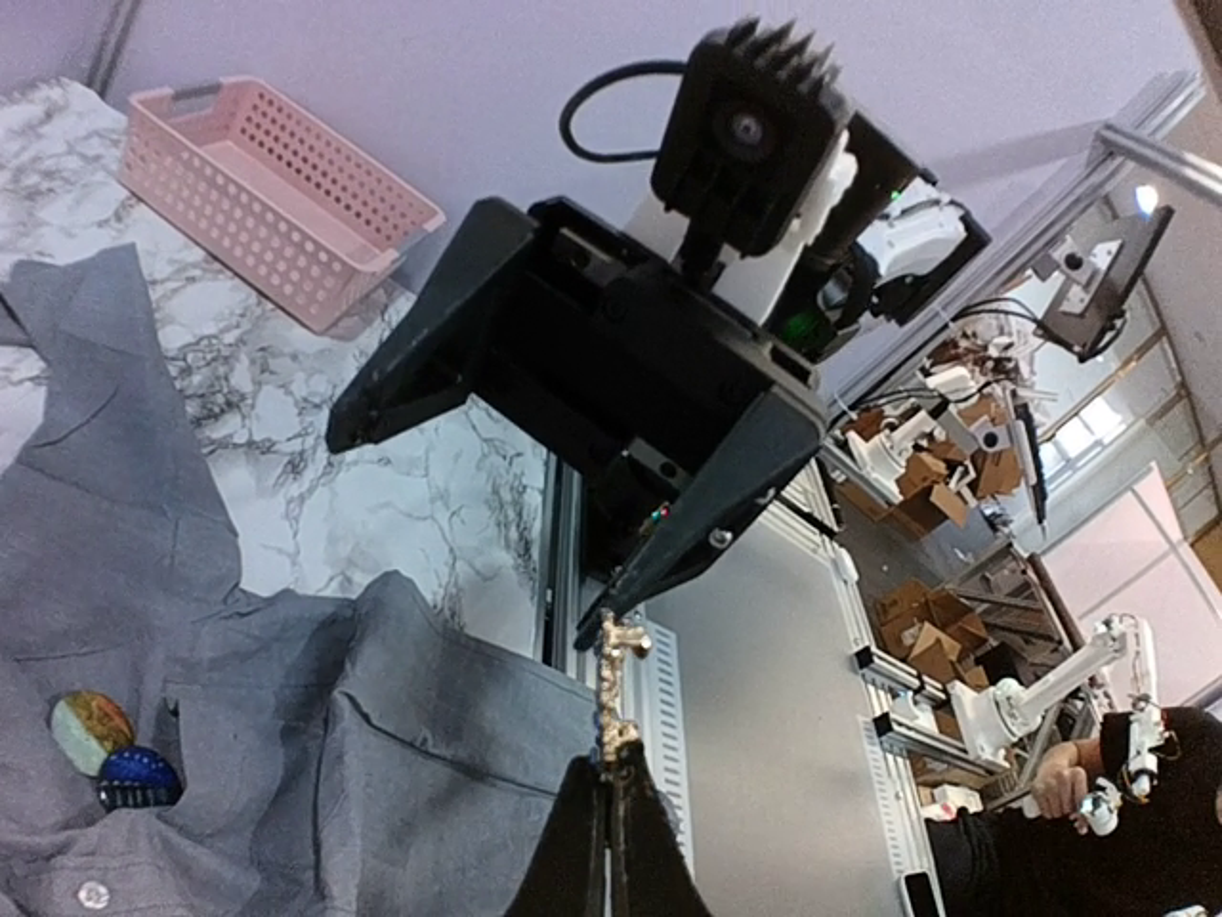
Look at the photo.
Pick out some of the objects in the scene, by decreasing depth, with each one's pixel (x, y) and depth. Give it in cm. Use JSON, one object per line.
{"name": "cardboard box", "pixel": [921, 514], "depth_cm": 412.8}
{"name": "cardboard box", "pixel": [999, 472], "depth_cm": 403.0}
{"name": "cardboard box", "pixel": [923, 470], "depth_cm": 399.1}
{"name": "cardboard box", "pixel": [909, 597], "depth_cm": 297.7}
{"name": "cardboard box", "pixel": [974, 677], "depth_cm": 262.4}
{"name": "cardboard box", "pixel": [932, 652], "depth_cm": 253.3}
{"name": "cardboard box", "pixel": [869, 423], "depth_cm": 145.2}
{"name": "cardboard box", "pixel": [946, 723], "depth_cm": 90.0}
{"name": "pink plastic basket", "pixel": [310, 220], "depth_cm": 61.7}
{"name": "gray shirt", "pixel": [367, 753], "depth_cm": 32.0}
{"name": "colorful round badge", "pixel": [134, 776], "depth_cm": 22.1}
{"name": "colorful round badge", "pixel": [88, 726], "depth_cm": 21.9}

